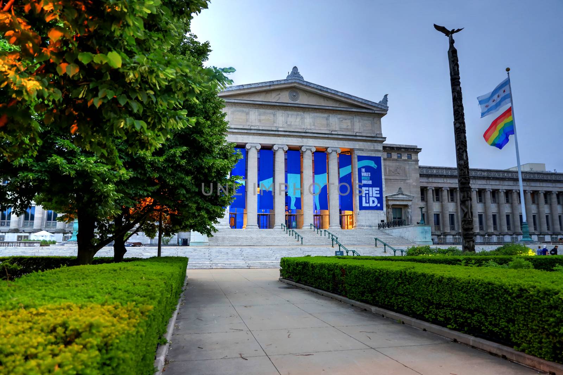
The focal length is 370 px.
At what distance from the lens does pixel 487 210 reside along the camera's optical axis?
63375 mm

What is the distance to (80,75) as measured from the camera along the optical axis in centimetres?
513

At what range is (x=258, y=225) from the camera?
48.8 metres

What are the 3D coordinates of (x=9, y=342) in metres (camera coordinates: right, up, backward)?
(-1.80, -1.03, -2.46)

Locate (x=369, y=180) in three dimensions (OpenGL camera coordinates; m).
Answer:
(12.23, 0.97, -51.34)

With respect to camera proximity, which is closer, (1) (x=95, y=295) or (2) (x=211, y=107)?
(1) (x=95, y=295)

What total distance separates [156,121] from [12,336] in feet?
11.9

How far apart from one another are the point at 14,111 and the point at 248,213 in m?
44.0

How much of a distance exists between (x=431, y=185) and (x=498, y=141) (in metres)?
31.8

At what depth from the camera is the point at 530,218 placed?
217 ft

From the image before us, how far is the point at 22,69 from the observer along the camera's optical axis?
458cm

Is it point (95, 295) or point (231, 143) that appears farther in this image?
point (231, 143)

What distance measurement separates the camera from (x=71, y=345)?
8.77 feet

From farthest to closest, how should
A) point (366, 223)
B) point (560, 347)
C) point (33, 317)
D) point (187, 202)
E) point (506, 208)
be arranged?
1. point (506, 208)
2. point (366, 223)
3. point (187, 202)
4. point (560, 347)
5. point (33, 317)

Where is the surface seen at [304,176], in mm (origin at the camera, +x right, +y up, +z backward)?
(3179, 1553, -51250)

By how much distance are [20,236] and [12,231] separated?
14.1ft

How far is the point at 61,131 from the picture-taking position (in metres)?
8.90

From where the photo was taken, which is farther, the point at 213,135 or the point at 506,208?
the point at 506,208

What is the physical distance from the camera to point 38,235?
37875 mm

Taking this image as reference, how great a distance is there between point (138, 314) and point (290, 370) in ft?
8.90

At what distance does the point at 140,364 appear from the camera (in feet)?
12.3

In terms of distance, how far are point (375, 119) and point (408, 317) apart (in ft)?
164

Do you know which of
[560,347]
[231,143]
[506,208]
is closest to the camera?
[560,347]
